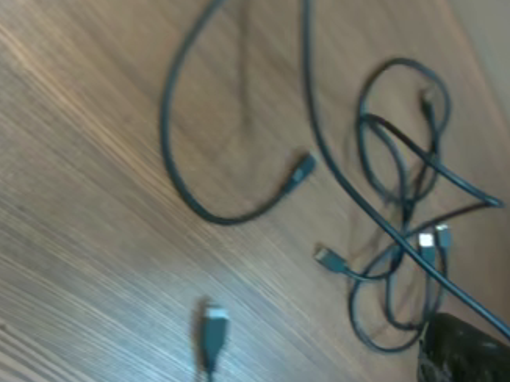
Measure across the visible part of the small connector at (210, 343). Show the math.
Physical size ≈ 5.1 cm
Endpoints: (207, 371), (216, 306)
Apparent size = sqrt((216 - 207)^2 + (371 - 306)^2) = 66 px
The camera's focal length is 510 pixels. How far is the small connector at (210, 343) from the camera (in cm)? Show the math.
Depth = focal length * physical size / apparent size = 510 * 5.1 / 66 = 39.4 cm
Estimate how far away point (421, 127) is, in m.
0.539
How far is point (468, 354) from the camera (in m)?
0.081
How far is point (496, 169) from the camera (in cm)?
64.1
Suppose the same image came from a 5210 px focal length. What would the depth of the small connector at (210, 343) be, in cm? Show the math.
Depth = focal length * physical size / apparent size = 5210 * 5.1 / 66 = 402.6 cm
